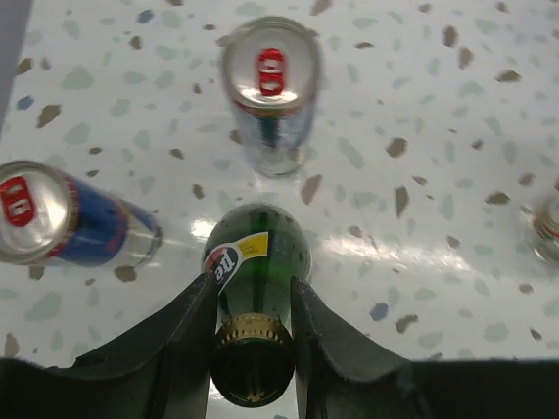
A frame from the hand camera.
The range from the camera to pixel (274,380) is 0.114 metres.
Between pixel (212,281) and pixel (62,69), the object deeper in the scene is pixel (62,69).
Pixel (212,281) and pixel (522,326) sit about 0.275 metres from each other.
